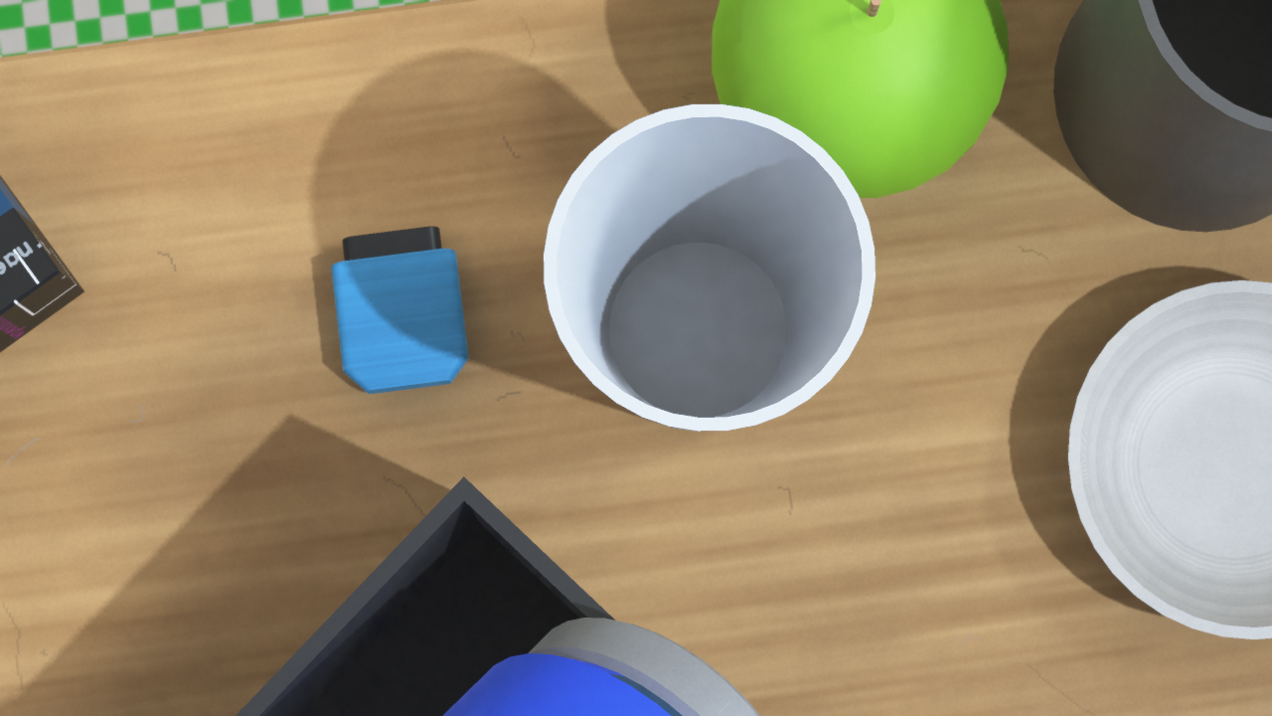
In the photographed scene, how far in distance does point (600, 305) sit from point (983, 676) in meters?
0.14

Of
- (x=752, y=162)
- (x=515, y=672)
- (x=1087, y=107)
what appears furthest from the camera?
(x=1087, y=107)

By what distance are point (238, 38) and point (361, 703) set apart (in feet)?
0.59

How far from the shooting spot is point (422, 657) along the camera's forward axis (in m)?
0.66

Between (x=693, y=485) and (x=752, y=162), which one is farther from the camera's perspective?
(x=693, y=485)

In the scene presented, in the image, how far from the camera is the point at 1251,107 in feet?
2.23

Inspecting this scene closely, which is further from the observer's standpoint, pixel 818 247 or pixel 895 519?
pixel 895 519

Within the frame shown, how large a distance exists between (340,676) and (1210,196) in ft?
0.83

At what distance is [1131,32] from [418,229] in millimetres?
194

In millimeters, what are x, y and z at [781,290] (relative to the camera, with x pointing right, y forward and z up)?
(38, 667, 18)

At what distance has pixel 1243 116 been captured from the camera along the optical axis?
0.57 metres

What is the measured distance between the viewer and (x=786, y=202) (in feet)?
2.03

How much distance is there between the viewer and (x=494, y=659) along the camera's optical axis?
65.8 cm

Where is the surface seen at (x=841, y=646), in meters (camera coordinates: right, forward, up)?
(0.053, 0.662, -0.075)

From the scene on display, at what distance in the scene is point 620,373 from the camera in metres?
0.67

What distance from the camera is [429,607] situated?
0.66 meters

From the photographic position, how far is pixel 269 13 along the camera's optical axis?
1661 millimetres
